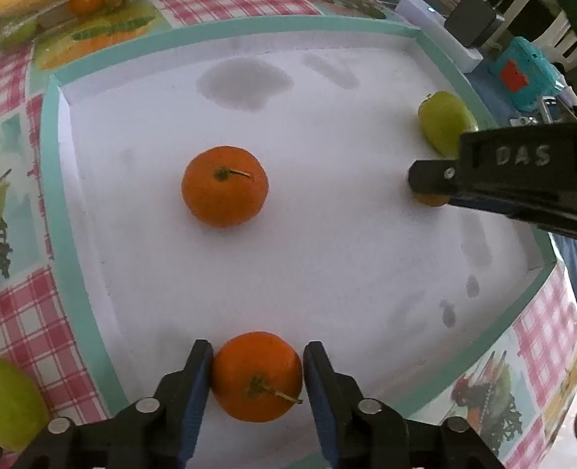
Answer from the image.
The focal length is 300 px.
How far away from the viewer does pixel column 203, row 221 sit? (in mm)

126 mm.

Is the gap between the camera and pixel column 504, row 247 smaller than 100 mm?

Nope.

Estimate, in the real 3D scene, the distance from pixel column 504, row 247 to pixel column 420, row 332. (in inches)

4.4 in.

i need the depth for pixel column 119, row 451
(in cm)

4.8 cm.

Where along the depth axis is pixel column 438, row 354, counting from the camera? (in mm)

150 mm.

